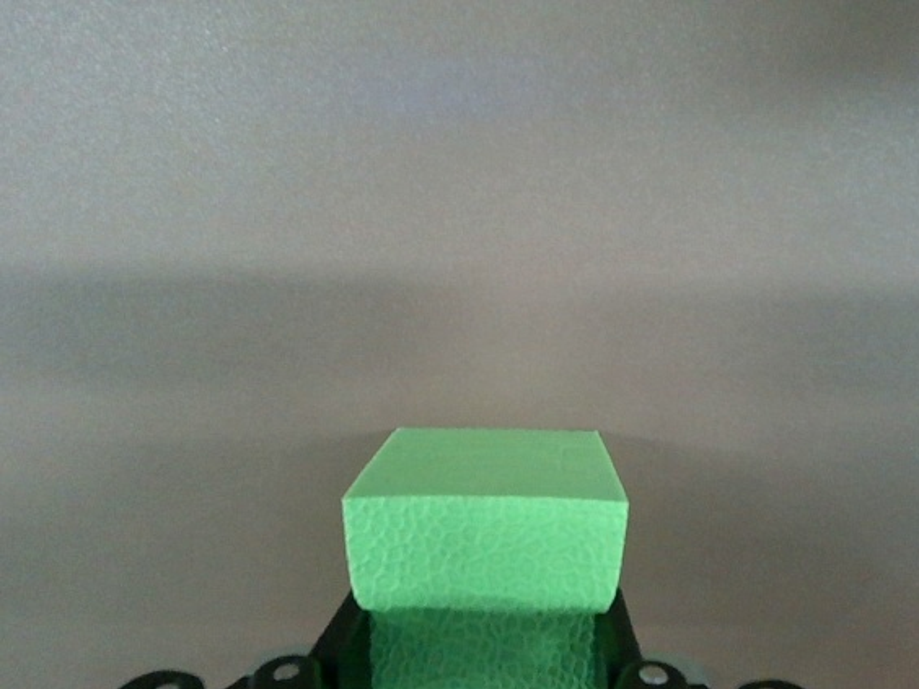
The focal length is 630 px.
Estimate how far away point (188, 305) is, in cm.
17.0
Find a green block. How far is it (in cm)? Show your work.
Position in the image: (465, 520)
Endpoints: (344, 518), (624, 522)
Size in pixels = √((624 − 344)² + (522 − 518)²) = 280 px
True size ≈ 5.9 cm
Distance from the camera = focal length × true size ÷ size in pixels = 630 × 5.9 ÷ 280 = 13.3 cm
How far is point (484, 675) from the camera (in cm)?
14.0
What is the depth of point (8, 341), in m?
0.17
